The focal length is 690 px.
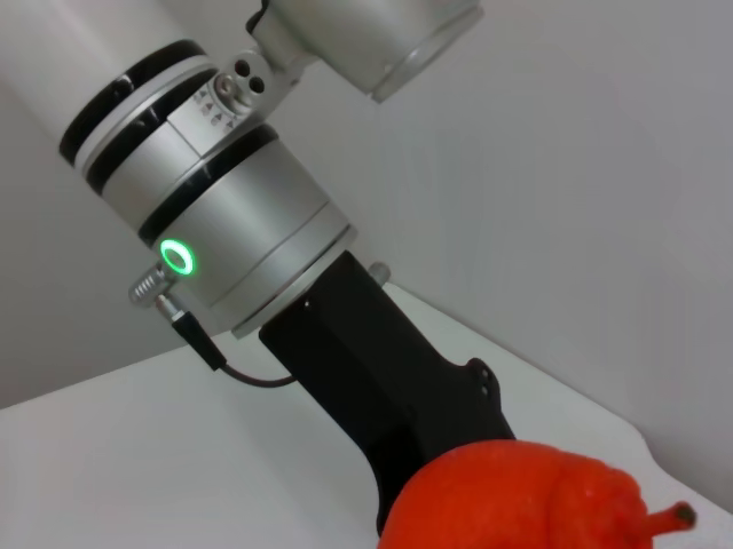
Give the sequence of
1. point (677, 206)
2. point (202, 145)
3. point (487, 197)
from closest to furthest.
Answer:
point (202, 145)
point (677, 206)
point (487, 197)

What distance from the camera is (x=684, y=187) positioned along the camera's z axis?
42.4cm

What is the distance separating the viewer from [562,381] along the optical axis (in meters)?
0.608

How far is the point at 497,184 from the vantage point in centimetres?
57.7

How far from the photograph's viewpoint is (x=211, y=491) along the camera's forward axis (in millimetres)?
538

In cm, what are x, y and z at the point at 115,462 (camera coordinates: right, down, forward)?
(-21.8, 15.7, 59.0)

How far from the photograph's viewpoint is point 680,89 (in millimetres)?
400

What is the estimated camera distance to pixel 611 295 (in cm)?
51.9

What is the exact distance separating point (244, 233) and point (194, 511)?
1.115 feet

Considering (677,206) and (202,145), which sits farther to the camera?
(677,206)

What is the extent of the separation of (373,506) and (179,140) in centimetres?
34.8

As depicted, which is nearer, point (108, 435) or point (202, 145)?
point (202, 145)

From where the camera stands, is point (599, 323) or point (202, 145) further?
point (599, 323)

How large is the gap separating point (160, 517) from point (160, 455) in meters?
0.080

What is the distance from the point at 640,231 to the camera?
1.539 ft

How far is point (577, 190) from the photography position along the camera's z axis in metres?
0.505

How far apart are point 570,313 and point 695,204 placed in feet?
0.541

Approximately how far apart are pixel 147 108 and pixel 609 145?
0.320 meters

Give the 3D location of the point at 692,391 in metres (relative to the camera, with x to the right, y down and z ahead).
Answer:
(0.223, 0.081, 0.491)

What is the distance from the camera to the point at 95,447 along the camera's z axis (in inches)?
24.12

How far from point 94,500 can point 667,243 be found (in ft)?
1.522

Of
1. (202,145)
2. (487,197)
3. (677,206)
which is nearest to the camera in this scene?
(202,145)

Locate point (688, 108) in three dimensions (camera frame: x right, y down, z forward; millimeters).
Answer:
(180, -96, 400)
